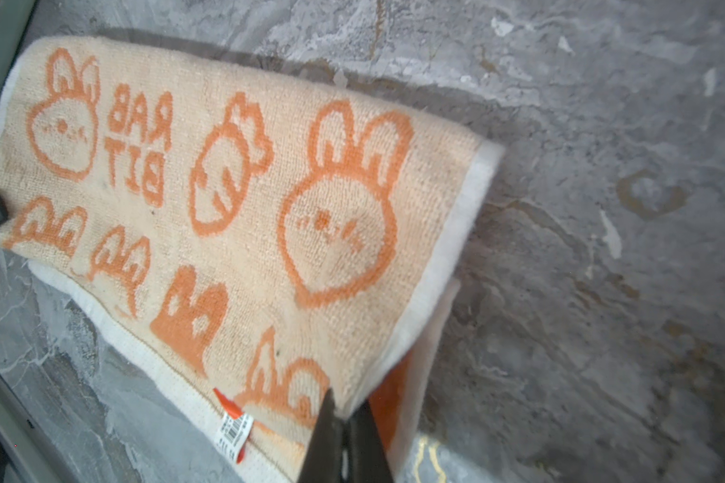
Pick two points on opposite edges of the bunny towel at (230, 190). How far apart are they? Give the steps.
Real span ~ 14.7 cm
Endpoints: (167, 396), (267, 72)
Apparent span = sqrt((267 - 167)**2 + (396 - 72)**2) = 339 px
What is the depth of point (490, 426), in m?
0.103
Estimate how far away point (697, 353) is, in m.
0.082
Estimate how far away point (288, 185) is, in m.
0.116
